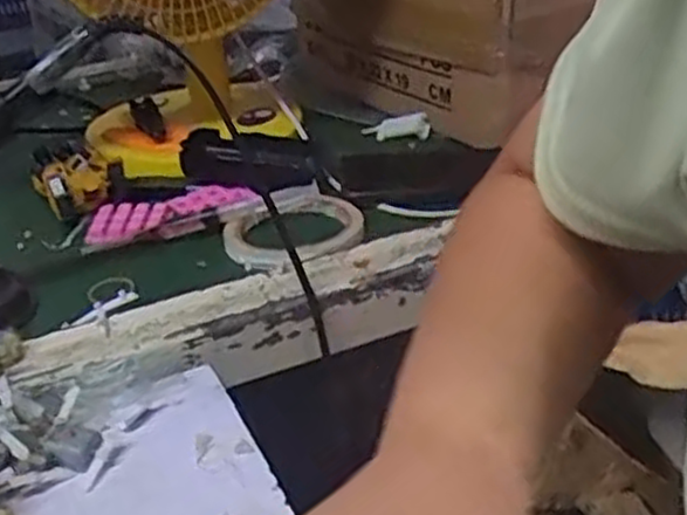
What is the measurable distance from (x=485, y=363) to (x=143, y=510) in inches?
7.89

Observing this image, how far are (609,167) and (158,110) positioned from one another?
584 mm

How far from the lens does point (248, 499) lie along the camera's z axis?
15.68 inches

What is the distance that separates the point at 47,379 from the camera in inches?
18.31

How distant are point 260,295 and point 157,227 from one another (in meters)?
0.14

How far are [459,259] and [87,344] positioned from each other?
0.769 ft

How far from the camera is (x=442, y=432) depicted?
231 mm

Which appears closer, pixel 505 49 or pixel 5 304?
pixel 5 304

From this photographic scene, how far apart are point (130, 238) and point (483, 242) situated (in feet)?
1.09

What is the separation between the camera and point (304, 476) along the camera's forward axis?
972 millimetres

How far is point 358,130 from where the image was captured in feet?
2.52

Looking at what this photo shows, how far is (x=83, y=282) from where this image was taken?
1.874 ft

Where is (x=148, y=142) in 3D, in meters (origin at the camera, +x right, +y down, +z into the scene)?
(-0.166, -0.098, 0.723)

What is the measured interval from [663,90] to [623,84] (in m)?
0.01

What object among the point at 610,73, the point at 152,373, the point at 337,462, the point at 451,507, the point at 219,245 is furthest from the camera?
the point at 337,462

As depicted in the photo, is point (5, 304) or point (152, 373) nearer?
point (152, 373)

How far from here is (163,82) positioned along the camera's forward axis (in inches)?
38.22

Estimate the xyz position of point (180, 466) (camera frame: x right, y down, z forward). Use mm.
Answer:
(-79, 102, 420)

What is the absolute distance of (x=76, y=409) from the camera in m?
0.45

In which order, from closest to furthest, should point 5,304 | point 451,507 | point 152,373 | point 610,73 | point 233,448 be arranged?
1. point 451,507
2. point 610,73
3. point 233,448
4. point 152,373
5. point 5,304

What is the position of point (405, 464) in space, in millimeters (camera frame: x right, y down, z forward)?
(15, 51, 216)

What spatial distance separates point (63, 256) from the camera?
602 mm

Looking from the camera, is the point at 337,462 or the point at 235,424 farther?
the point at 337,462
